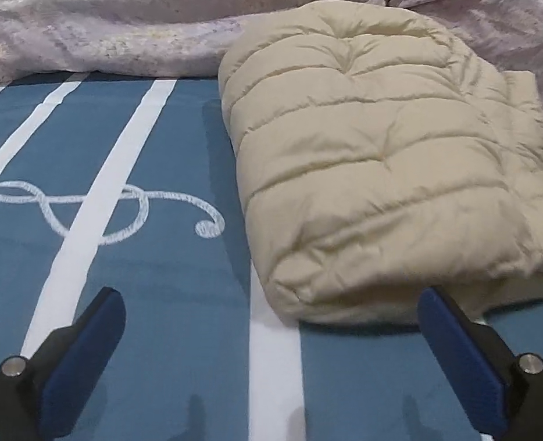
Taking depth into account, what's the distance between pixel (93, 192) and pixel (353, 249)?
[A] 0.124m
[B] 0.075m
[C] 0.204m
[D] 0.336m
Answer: C
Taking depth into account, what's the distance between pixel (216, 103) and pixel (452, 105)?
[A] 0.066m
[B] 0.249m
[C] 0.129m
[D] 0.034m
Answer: B
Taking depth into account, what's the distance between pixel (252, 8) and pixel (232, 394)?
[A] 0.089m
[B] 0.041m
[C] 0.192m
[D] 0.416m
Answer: D
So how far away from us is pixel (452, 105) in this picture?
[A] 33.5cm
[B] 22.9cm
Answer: B
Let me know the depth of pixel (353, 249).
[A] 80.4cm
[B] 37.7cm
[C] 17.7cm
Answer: C
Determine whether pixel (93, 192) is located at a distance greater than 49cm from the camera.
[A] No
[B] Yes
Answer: A
